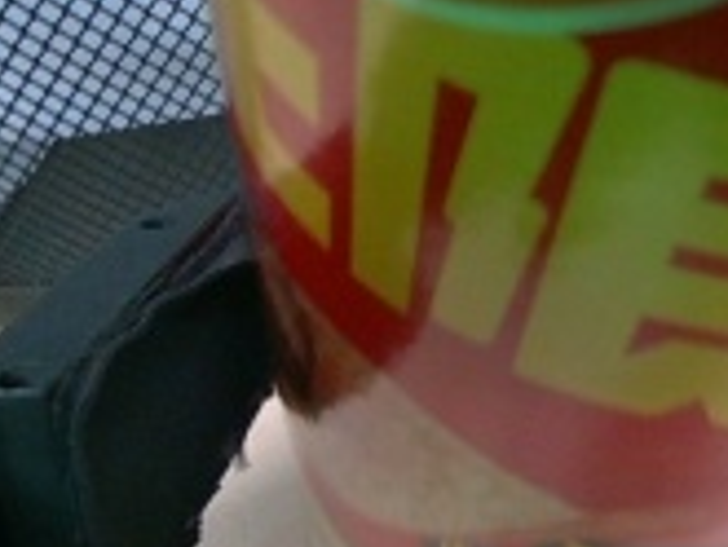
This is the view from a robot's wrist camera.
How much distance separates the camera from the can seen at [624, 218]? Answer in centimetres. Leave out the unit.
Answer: 4.6
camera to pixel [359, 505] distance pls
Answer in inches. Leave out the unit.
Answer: 3.3
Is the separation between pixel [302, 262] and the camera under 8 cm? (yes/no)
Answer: Yes.
